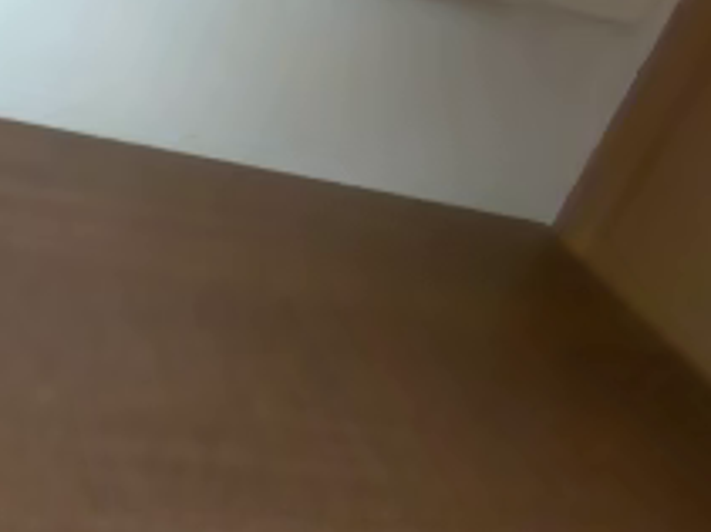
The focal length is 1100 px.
[request] Estimate how far from the lens the spot at (x=355, y=415) is. Answer in a sentence.
[reply] The camera sees the spot at (x=355, y=415) at a depth of 50 cm.
[request] Estimate how far from the lens the spot at (x=395, y=183) is. Answer in a sentence.
[reply] The camera sees the spot at (x=395, y=183) at a depth of 76 cm.
[request] Estimate how far from the lens the spot at (x=439, y=244) is. Answer in a sentence.
[reply] The camera sees the spot at (x=439, y=244) at a depth of 72 cm.
[request] Estimate how far from the lens the spot at (x=493, y=287) is. Answer in a sentence.
[reply] The camera sees the spot at (x=493, y=287) at a depth of 68 cm.
[request] Estimate how far from the lens the spot at (x=28, y=338) is. Answer in a sentence.
[reply] The camera sees the spot at (x=28, y=338) at a depth of 44 cm.
